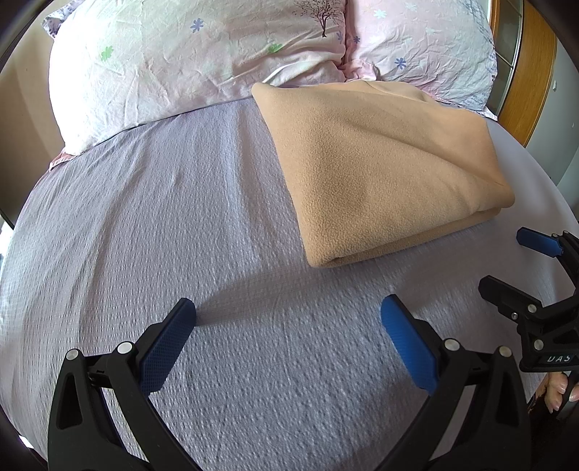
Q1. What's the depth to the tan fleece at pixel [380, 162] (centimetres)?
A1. 12 cm.

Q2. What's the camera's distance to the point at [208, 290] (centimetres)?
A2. 12 cm.

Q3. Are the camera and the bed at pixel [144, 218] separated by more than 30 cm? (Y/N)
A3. N.

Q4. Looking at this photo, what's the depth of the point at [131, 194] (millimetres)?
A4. 173 mm.

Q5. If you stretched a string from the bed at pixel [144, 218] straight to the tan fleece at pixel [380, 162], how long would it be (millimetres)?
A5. 177 mm.

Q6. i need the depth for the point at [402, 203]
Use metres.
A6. 0.11 m.

